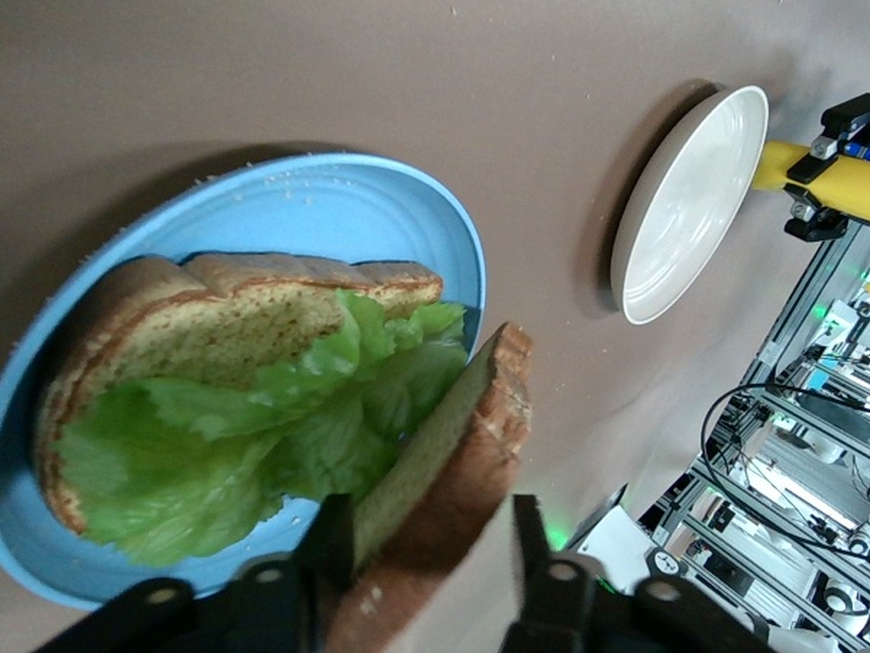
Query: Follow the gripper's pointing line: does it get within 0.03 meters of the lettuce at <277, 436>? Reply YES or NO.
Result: NO
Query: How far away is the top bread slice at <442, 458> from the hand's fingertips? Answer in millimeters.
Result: Around 40 millimeters, I'd say.
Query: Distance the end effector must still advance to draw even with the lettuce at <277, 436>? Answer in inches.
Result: Roughly 1.2 inches.
